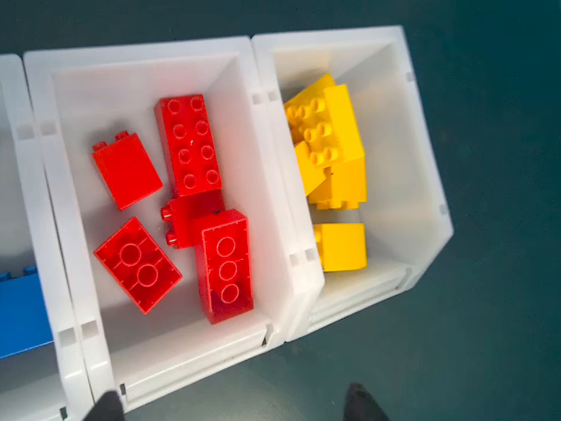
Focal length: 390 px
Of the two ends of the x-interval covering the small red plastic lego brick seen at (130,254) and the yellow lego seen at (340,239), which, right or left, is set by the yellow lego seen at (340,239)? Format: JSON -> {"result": "right"}
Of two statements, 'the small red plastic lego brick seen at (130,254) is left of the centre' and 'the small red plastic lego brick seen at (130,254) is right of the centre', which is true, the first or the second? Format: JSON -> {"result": "the first"}
